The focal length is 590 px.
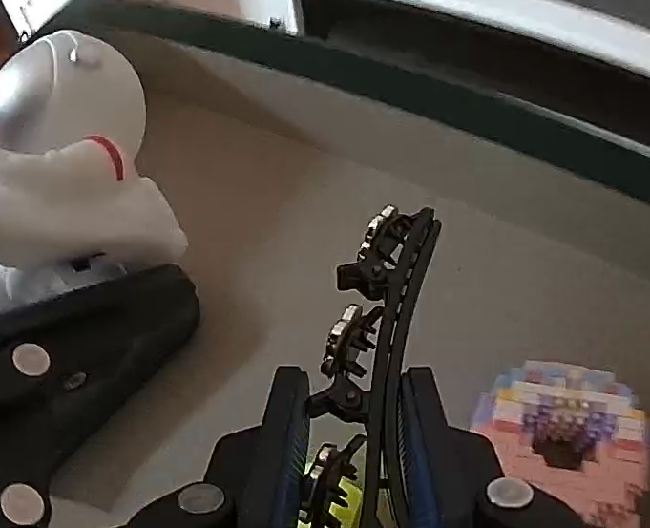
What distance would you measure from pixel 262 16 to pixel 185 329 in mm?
890

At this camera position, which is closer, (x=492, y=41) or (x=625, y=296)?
(x=625, y=296)

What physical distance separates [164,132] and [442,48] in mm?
721

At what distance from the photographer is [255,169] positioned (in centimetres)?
22.9

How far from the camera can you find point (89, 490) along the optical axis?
0.171 m

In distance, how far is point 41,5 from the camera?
36.91 inches

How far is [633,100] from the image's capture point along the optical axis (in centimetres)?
75.4

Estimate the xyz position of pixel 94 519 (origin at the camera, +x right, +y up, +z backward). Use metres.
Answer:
(-0.074, -0.082, -0.166)

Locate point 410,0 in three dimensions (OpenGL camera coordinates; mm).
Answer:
(123, 384, -793)

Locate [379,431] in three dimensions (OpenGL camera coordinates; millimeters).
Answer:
(10, -31, -106)

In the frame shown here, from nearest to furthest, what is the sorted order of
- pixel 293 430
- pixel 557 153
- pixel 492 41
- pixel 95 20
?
1. pixel 293 430
2. pixel 557 153
3. pixel 95 20
4. pixel 492 41

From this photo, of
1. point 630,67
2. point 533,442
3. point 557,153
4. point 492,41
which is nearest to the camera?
point 533,442

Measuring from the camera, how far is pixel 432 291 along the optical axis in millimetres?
197

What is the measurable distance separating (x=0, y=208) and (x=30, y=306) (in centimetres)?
2.0

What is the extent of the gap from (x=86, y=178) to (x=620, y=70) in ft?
2.591

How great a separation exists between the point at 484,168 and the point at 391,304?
0.292ft

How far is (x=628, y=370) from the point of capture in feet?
0.572

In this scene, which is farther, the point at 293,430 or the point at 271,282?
the point at 271,282

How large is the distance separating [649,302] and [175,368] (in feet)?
0.544

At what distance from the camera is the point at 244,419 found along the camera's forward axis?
0.592 ft

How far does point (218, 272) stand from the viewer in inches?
8.18

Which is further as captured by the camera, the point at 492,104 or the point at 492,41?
the point at 492,41

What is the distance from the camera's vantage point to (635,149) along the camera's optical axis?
0.507 feet
